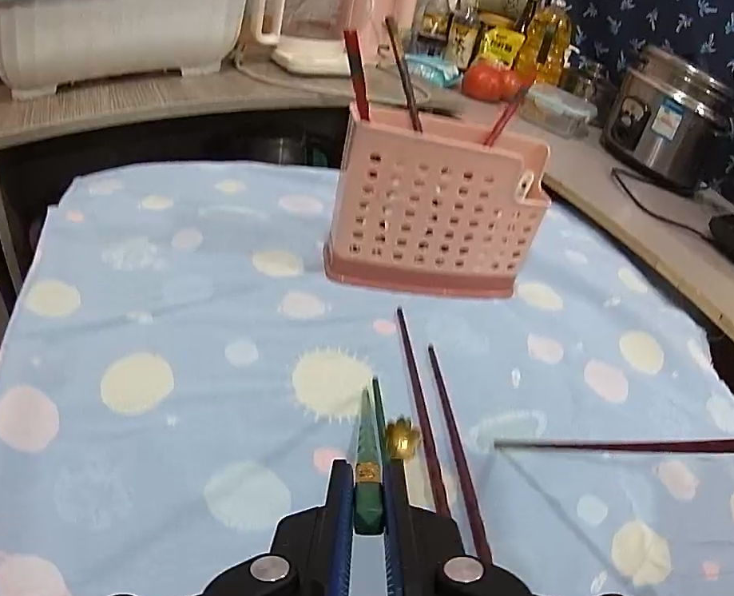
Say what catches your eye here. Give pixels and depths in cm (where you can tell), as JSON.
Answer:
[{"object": "green chopstick", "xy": [367, 466]}, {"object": "pink utensil basket", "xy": [434, 219], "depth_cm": 40.8}, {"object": "kettle", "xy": [307, 15], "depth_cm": 89.5}, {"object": "blue spotted tablecloth", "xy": [175, 435], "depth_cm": 27.9}, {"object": "dark red chopstick", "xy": [646, 444]}, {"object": "rice cooker", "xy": [666, 119], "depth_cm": 77.1}]

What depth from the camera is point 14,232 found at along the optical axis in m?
0.607

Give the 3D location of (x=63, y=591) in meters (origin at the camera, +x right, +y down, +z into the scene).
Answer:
(-0.158, 0.146, 0.184)

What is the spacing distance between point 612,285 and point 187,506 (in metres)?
0.515

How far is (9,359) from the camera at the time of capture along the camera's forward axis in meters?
0.279

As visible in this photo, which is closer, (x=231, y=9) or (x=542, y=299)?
(x=542, y=299)

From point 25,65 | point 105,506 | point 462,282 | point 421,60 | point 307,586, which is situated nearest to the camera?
point 307,586

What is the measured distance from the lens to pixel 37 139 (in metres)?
0.491

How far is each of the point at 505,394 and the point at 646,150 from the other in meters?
0.739

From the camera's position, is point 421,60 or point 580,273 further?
point 421,60

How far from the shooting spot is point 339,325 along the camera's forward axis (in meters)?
0.389

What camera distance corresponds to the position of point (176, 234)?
447mm

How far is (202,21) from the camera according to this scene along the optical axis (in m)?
0.617

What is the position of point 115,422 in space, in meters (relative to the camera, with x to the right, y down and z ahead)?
(-0.159, 0.075, 0.275)

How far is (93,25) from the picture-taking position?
0.526 m

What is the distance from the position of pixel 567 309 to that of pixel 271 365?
1.006 feet

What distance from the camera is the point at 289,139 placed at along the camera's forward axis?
86.2 cm

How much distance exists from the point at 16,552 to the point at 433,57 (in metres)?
1.157
